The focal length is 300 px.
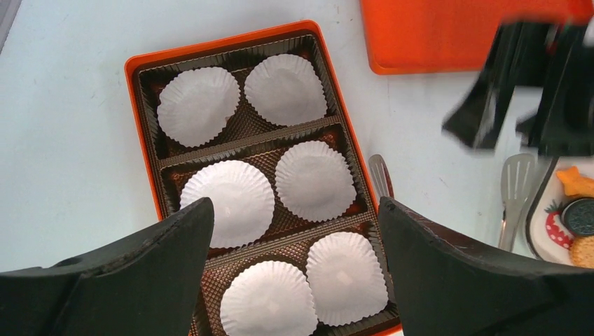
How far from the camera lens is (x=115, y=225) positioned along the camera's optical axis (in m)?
0.315

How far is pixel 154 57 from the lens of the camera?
0.298 metres

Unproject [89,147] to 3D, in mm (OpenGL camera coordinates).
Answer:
(-228, 24, -325)

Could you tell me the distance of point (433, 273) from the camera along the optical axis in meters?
0.088

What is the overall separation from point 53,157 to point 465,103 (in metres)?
0.421

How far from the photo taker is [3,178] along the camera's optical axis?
1.021 feet

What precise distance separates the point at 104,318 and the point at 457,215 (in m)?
0.371

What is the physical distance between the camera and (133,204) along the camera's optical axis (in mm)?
320

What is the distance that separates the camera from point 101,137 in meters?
0.328

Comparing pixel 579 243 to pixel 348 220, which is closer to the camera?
pixel 348 220

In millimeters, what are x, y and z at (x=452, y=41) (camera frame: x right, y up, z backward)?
(201, 167, -390)

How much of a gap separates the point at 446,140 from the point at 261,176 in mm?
231

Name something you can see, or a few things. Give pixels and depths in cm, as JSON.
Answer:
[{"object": "cups", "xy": [294, 206], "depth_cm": 31.6}]

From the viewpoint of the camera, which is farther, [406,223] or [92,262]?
[406,223]

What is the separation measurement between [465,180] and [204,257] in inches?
13.26

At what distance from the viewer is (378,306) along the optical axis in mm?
304

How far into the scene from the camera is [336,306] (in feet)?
1.024

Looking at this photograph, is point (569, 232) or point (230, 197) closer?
point (230, 197)
